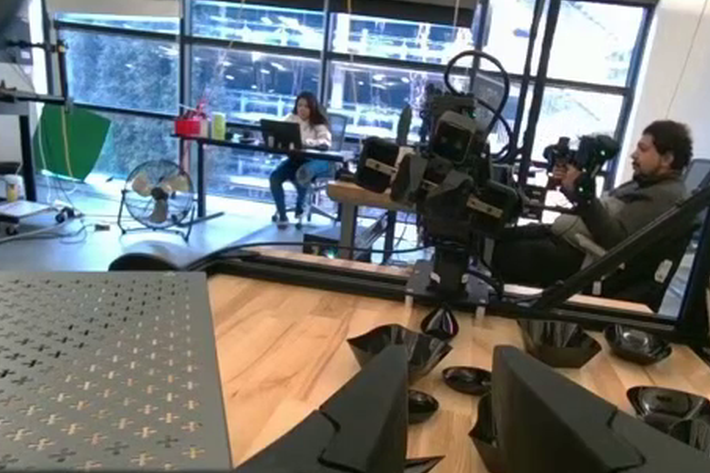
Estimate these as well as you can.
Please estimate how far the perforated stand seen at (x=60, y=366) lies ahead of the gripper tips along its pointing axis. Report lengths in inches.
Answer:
3.8 inches
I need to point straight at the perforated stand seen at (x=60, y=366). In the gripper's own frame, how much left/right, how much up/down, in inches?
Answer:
6.4 inches left, 2.1 inches down
